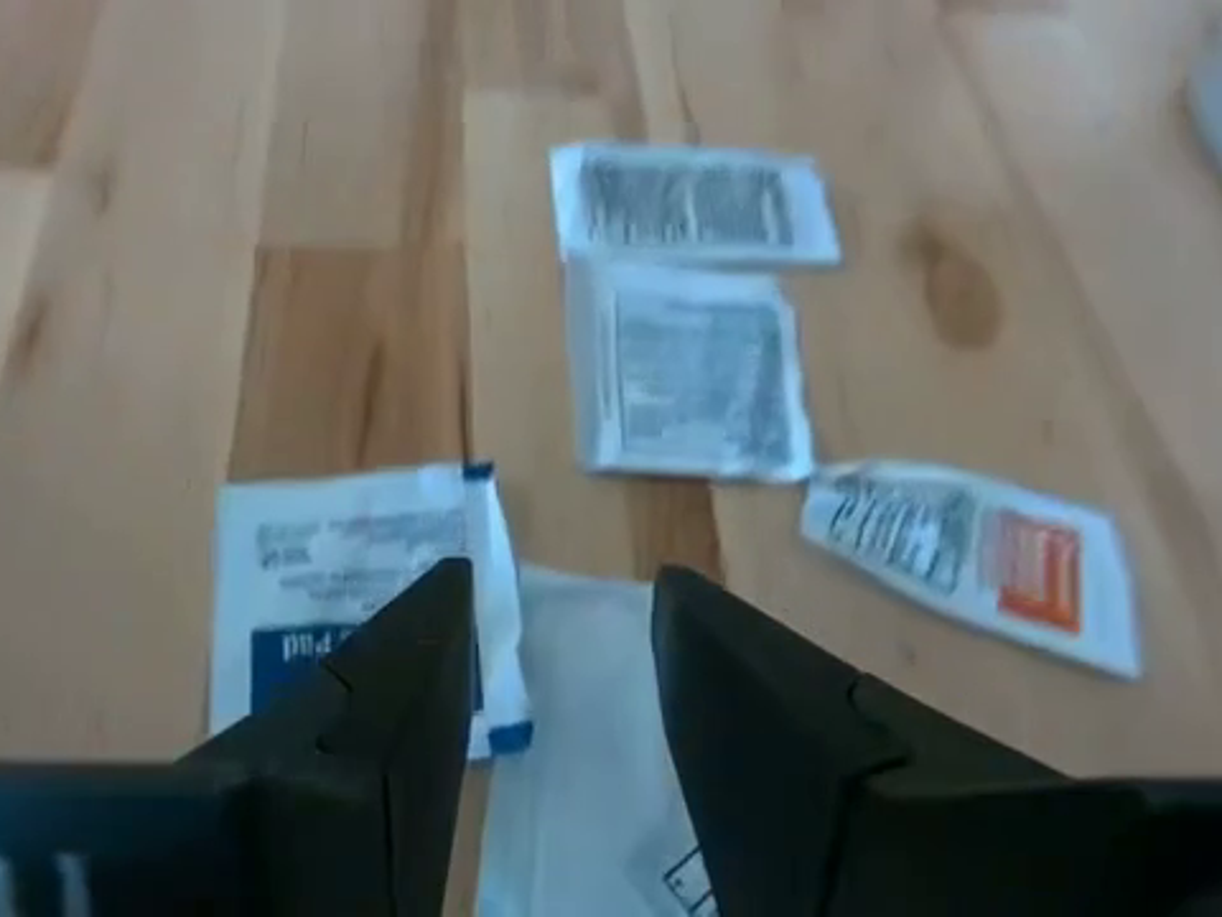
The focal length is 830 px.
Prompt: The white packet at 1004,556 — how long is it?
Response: 62 mm.

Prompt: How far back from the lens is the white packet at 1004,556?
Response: 153 mm.

